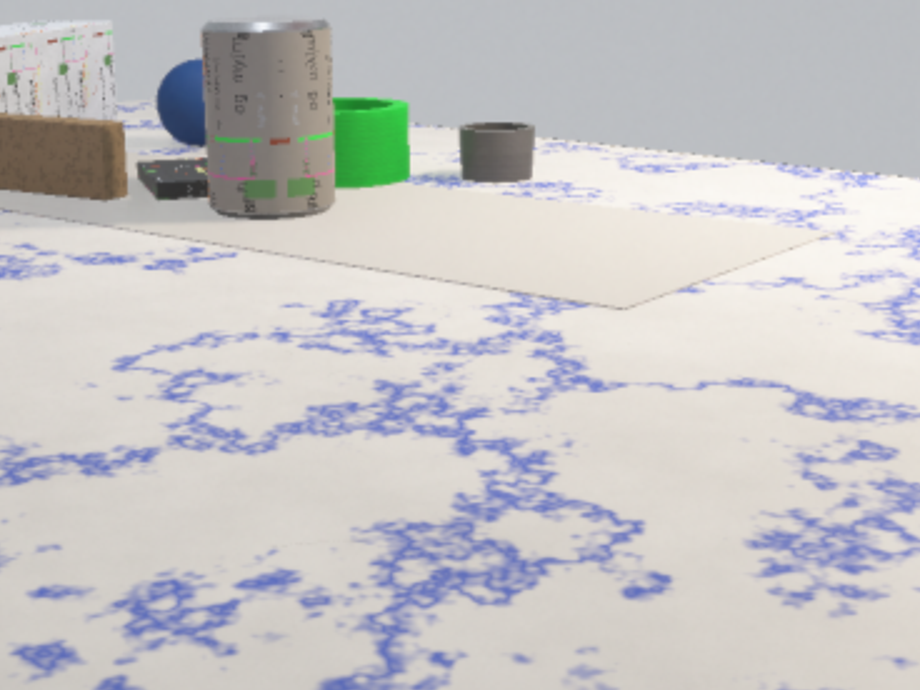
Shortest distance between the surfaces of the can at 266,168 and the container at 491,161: 12 centimeters
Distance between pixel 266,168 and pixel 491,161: 19 centimeters
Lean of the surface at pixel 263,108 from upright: 0°
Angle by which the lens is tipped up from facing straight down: 75°
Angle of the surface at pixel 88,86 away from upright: 0°
